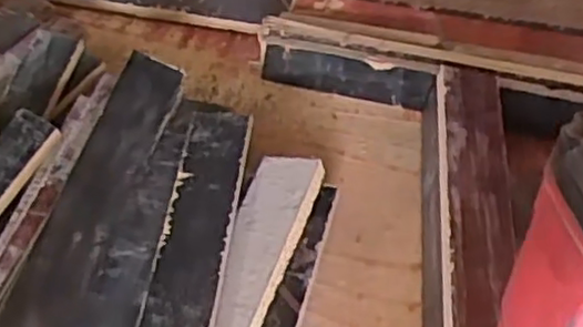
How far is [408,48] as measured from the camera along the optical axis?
656mm

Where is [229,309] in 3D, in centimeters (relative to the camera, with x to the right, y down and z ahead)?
(-4.0, 9.5, 48.3)

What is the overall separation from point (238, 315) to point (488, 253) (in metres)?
0.169

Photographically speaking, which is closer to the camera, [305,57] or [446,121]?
[446,121]

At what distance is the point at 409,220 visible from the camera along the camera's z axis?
59.0 centimetres

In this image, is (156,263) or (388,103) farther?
(388,103)

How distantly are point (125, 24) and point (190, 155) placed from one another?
24.3 cm

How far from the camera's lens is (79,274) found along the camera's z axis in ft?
1.612

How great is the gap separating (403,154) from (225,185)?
0.171 meters

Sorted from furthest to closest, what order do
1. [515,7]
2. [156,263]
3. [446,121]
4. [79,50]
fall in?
[515,7]
[79,50]
[446,121]
[156,263]

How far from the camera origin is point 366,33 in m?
0.670

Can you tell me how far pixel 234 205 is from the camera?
535mm

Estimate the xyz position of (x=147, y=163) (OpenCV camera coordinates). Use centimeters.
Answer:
(-11.1, 0.0, 57.5)

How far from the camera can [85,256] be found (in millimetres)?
501

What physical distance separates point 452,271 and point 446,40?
0.848 ft

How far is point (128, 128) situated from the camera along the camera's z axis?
56.0 centimetres

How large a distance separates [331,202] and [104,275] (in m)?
0.177

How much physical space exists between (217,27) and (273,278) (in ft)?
1.074

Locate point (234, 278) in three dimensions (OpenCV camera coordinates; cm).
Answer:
(-3.8, 7.7, 49.8)

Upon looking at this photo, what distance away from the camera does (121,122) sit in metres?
0.561

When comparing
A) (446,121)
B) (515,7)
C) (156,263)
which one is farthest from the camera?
(515,7)

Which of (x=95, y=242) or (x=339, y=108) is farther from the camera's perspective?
(x=339, y=108)

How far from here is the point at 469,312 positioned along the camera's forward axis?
467 millimetres
